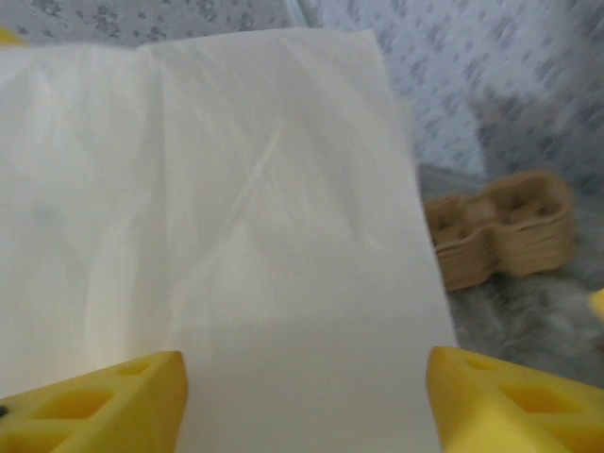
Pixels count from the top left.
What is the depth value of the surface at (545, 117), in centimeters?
About 57.2 cm from the camera.
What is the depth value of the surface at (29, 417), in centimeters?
About 6.1 cm from the camera.
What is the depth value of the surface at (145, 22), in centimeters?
About 65.6 cm from the camera.
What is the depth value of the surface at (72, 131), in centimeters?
About 13.0 cm from the camera.
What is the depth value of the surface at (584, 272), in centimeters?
About 53.8 cm from the camera.
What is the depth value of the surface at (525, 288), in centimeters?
About 56.0 cm from the camera.
